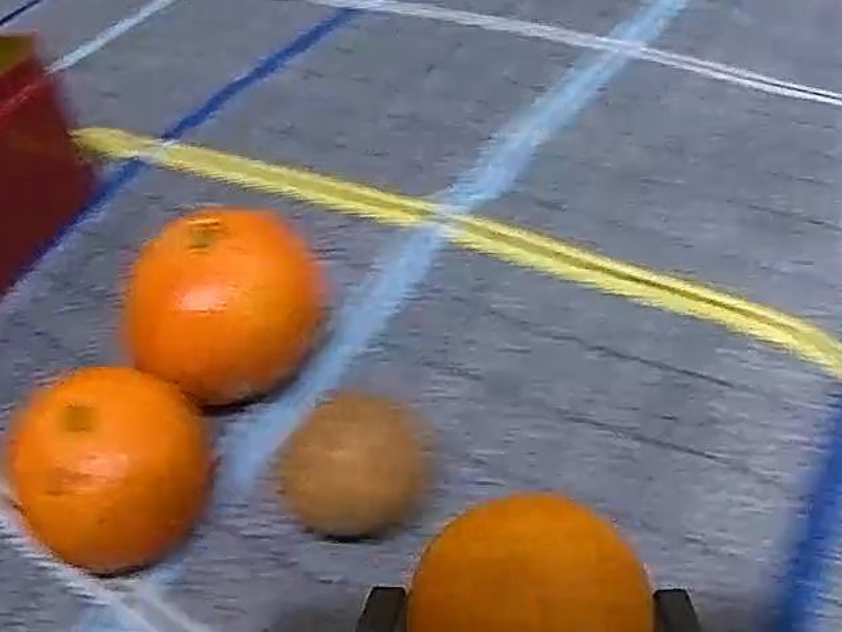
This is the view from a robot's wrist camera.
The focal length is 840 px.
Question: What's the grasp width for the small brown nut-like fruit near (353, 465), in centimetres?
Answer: about 2.5 centimetres

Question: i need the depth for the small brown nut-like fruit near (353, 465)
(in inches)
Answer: about 5.0 inches

